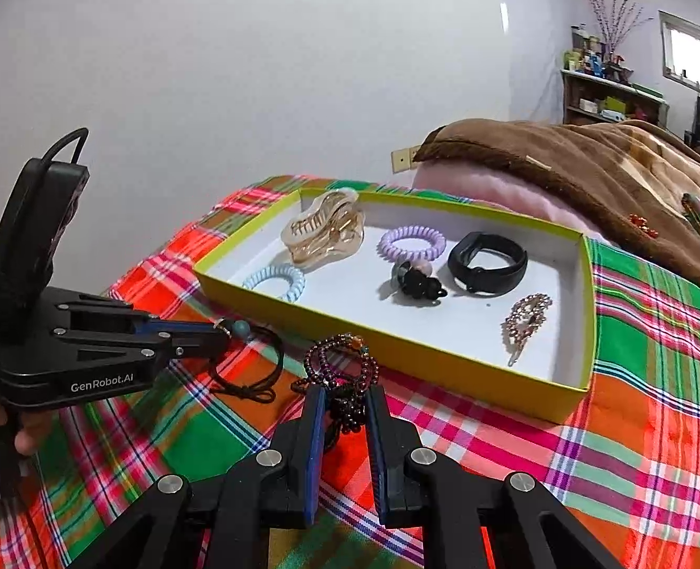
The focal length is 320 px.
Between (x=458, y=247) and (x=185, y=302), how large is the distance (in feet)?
0.76

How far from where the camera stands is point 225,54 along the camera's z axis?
2.270 ft

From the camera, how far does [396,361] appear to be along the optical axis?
0.552 ft

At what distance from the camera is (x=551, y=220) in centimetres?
34.4

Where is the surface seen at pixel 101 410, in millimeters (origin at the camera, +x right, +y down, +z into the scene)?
(-190, 91, 178)

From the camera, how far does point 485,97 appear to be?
124.8 cm

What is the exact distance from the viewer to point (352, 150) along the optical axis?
3.526 ft

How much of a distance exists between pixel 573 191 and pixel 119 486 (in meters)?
0.53

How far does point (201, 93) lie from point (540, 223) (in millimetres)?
894

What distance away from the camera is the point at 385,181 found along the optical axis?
3.967 feet

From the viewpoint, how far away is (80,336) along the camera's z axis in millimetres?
113

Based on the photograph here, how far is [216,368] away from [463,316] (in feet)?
0.54

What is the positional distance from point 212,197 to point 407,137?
0.76 metres

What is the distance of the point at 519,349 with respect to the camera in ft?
0.56

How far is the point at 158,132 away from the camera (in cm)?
70.7

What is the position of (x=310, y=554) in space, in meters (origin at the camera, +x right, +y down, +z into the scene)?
(-0.017, 0.116, 0.103)

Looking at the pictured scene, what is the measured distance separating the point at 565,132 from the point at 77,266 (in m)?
1.28

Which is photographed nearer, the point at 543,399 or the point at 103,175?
the point at 543,399

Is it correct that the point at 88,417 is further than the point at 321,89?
No

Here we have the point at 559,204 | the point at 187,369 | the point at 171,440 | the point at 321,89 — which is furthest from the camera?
the point at 321,89

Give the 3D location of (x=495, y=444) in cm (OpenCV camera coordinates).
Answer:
(7.2, 7.6, 13.2)

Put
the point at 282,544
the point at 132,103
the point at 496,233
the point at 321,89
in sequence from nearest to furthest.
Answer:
1. the point at 282,544
2. the point at 496,233
3. the point at 132,103
4. the point at 321,89
